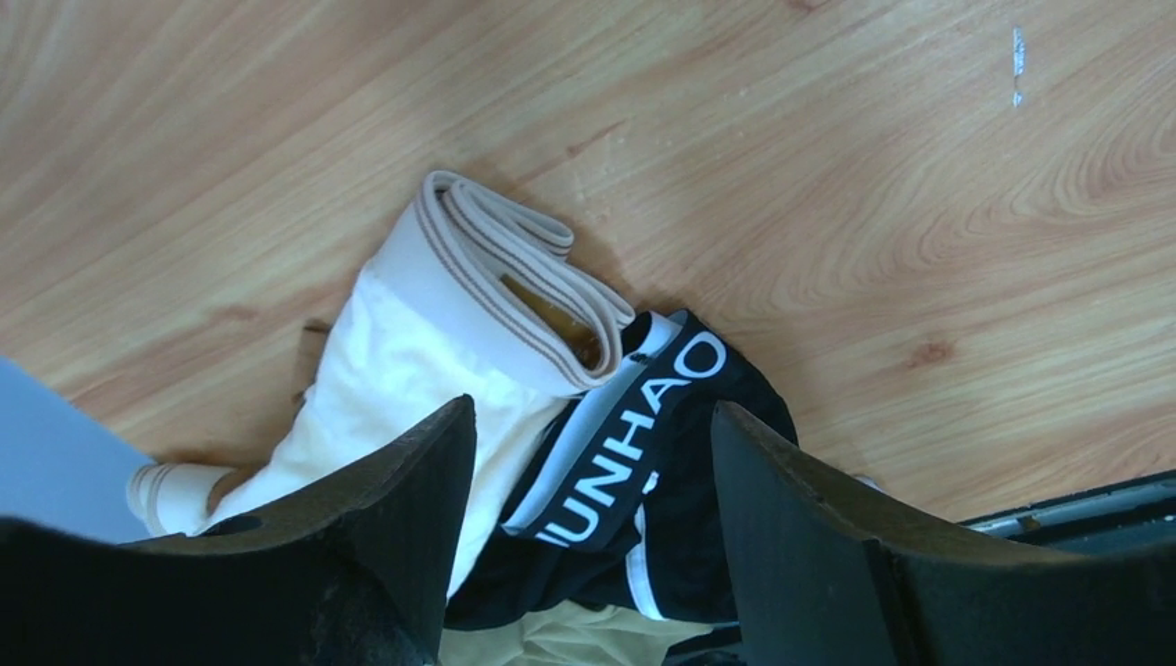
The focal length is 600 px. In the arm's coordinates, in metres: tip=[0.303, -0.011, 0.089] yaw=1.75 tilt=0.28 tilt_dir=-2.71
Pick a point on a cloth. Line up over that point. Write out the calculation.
Cloth: at (479, 319)
Where the gripper would land: (610, 258)
Error right in the image: about -0.040 m
Error up in the image: about -0.006 m
Image right, in the arm's axes = (cos(yaw), sin(yaw)) = (cos(1.75), sin(1.75)) = (-0.178, 0.984)
Image up, in the arm's axes = (-sin(yaw), cos(yaw)) = (-0.984, -0.178)
Move = error right * image right + error up * image up = -0.040 * (-0.178, 0.984) + (-0.006) * (-0.984, -0.178) = (0.013, -0.038) m
Goal = tip + move = (0.303, -0.011) + (0.013, -0.038) = (0.316, -0.049) m
Length of the move = sqrt(0.013^2 + (-0.038)^2) = 0.040 m
Lined up already (within 0.02 m)? 0.040 >= 0.02, so no
